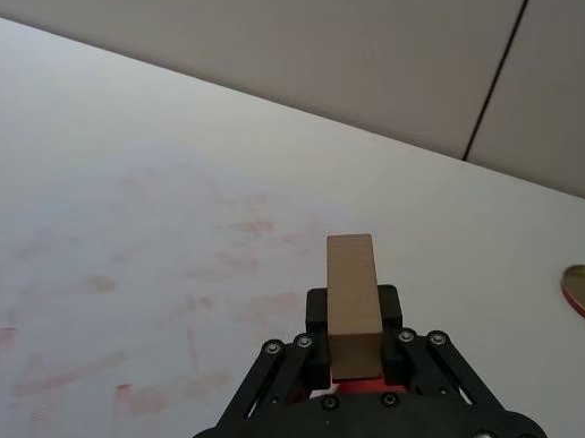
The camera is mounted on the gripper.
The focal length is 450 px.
(1) With the gripper opened to 2 inches, will the stamp fit between the fingers? Reply YES or NO.
Solution: YES
(2) how long is the thing, the stamp
Give it in inches. Spell it out.
Solution: two inches
(3) I want to know how far the stamp is from the camera. Give it in inches. Spell it out.
Solution: six inches
